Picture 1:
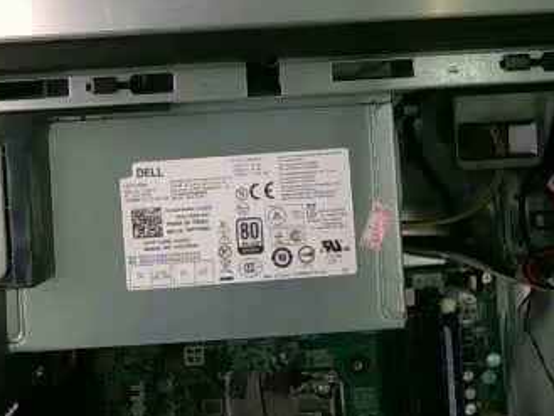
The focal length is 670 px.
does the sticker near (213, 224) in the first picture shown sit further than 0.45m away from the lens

No.

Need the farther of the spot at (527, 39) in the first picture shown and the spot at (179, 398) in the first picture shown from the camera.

The spot at (179, 398) in the first picture shown.

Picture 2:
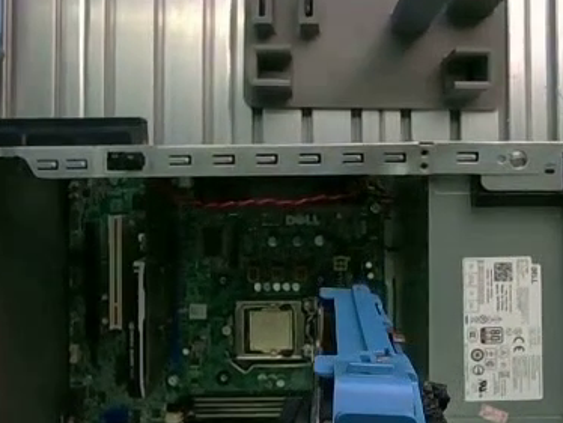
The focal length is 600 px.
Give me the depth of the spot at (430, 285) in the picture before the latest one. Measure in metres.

0.374m.

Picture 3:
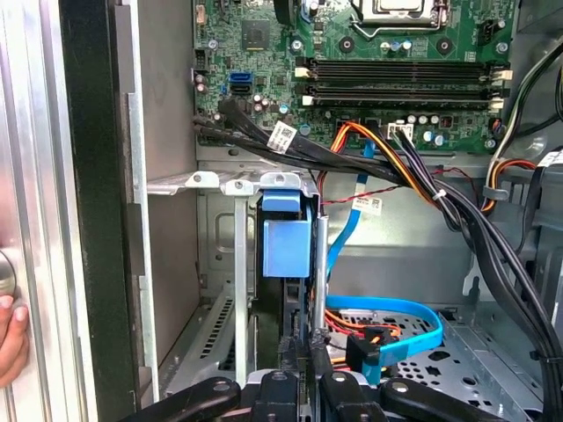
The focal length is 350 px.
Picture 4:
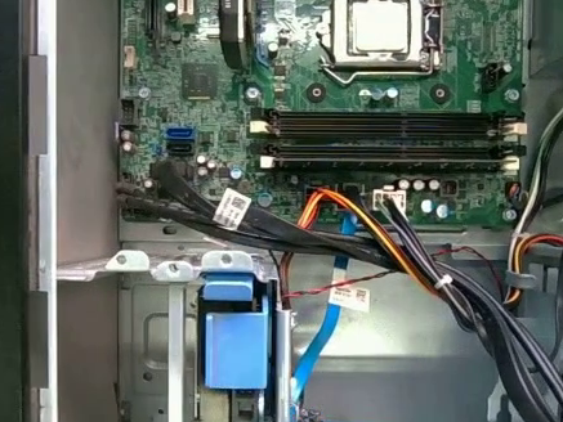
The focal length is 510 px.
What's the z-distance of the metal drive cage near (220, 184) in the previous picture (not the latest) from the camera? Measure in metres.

0.152m.

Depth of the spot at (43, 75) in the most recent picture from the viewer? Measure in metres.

0.161m.

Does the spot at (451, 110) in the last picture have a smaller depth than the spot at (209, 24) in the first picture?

Yes.

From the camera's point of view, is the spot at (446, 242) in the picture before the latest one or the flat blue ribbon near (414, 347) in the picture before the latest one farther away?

The spot at (446, 242) in the picture before the latest one.

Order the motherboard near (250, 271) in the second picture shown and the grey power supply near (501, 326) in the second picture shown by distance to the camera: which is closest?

The grey power supply.

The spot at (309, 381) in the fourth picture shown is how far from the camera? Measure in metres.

0.328m.

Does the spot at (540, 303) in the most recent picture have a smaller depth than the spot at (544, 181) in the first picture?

Yes.

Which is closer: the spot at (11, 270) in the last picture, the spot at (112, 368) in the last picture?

The spot at (11, 270) in the last picture.

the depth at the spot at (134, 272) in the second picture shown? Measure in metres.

0.401m.

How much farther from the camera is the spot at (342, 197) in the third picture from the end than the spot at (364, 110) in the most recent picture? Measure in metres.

0.143m.

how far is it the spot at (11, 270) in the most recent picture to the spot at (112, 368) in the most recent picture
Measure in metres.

0.169m.

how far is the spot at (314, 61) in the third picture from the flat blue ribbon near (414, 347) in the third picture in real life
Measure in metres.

0.206m.

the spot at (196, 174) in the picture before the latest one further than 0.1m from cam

Yes.

